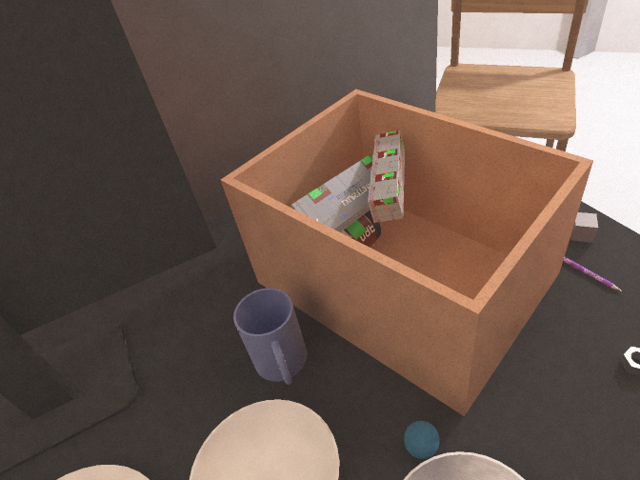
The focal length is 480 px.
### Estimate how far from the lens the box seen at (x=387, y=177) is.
667 mm

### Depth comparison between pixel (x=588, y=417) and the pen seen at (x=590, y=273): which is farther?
the pen seen at (x=590, y=273)

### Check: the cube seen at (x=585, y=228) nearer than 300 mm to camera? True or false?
false

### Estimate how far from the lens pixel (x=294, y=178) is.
772 mm

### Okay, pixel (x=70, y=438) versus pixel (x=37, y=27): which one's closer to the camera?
pixel (x=37, y=27)

